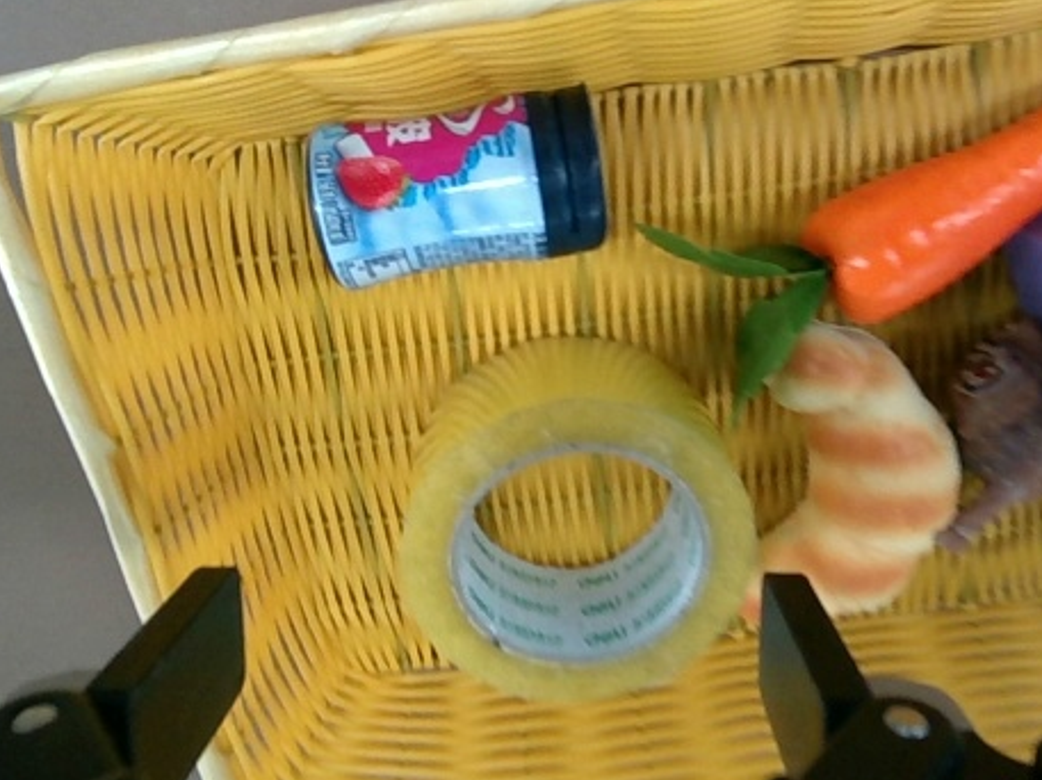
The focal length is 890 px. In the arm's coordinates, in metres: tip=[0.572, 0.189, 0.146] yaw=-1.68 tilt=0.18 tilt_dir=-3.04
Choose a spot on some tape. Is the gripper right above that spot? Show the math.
Tape: at (578, 388)
Where the gripper would land: (516, 323)
Gap right in the image ≈ 0.019 m
Gap up in the image ≈ -0.006 m
Image right, in the arm's axes = (cos(yaw), sin(yaw)) = (cos(-1.68), sin(-1.68)) = (-0.109, -0.994)
Image up, in the arm's axes = (-sin(yaw), cos(yaw)) = (0.994, -0.109)
Move = gap right × image right + gap up × image up = 0.019 × (-0.109, -0.994) + (-0.006) × (0.994, -0.109) = (-0.008, -0.018) m
New position = tip + move = (0.572, 0.189) + (-0.008, -0.018) = (0.564, 0.171) m
Distance to move = √((-0.008)² + (-0.018)²) = 0.01970 m
Lined up (within 0.02 m)? 0.01970 < 0.02, so yes
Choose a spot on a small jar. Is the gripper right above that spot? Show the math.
Small jar: at (454, 185)
Where the gripper would land: (516, 323)
Gap right in the image ≈ -0.014 m
Gap up in the image ≈ 0.059 m
Image right, in the arm's axes = (cos(yaw), sin(yaw)) = (cos(-1.68), sin(-1.68)) = (-0.109, -0.994)
Image up, in the arm's axes = (-sin(yaw), cos(yaw)) = (0.994, -0.109)
Move = gap right × image right + gap up × image up = -0.014 × (-0.109, -0.994) + 0.059 × (0.994, -0.109) = (0.060, 0.007) m
New position = tip + move = (0.572, 0.189) + (0.060, 0.007) = (0.632, 0.196) m
Distance to move = √(0.060² + 0.007²) = 0.060 m
Lined up (within 0.02 m)? 0.060 ≥ 0.02, so no
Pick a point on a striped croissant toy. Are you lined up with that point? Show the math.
Striped croissant toy: at (869, 489)
Where the gripper would land: (516, 323)
Gap right in the image ≈ 0.115 m
Gap up in the image ≈ -0.048 m
Image right, in the arm's axes = (cos(yaw), sin(yaw)) = (cos(-1.68), sin(-1.68)) = (-0.109, -0.994)
Image up, in the arm's axes = (-sin(yaw), cos(yaw)) = (0.994, -0.109)
Move = gap right × image right + gap up × image up = 0.115 × (-0.109, -0.994) + (-0.048) × (0.994, -0.109) = (-0.060, -0.109) m
New position = tip + move = (0.572, 0.189) + (-0.060, -0.109) = (0.512, 0.080) m
Distance to move = √((-0.060)² + (-0.109)²) = 0.124 m
Lined up (within 0.02 m)? 0.124 ≥ 0.02, so no
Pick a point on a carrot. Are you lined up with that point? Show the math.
Carrot: at (1020, 172)
Where the gripper would land: (516, 323)
Gap right in the image ≈ 0.152 m
Gap up in the image ≈ 0.057 m
Image right, in the arm's axes = (cos(yaw), sin(yaw)) = (cos(-1.68), sin(-1.68)) = (-0.109, -0.994)
Image up, in the arm's axes = (-sin(yaw), cos(yaw)) = (0.994, -0.109)
Move = gap right × image right + gap up × image up = 0.152 × (-0.109, -0.994) + 0.057 × (0.994, -0.109) = (0.040, -0.157) m
New position = tip + move = (0.572, 0.189) + (0.040, -0.157) = (0.612, 0.032) m
Distance to move = √(0.040² + (-0.157)²) = 0.162 m
Lined up (within 0.02 m)? 0.162 ≥ 0.02, so no
